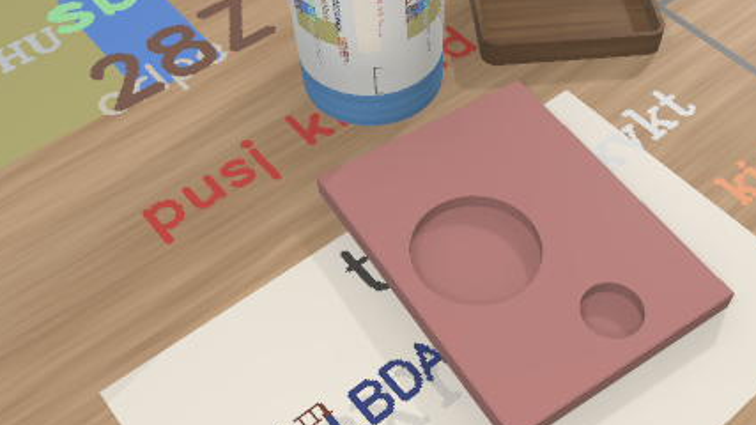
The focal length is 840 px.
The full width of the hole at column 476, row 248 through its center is 4 cm.
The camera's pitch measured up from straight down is 37 degrees.
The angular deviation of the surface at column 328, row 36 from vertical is 0 degrees.
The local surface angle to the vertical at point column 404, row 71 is 0 degrees.
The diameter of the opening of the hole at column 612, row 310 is 2 cm.
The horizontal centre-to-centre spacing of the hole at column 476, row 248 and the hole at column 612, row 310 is 4 cm.
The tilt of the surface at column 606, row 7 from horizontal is 0 degrees.
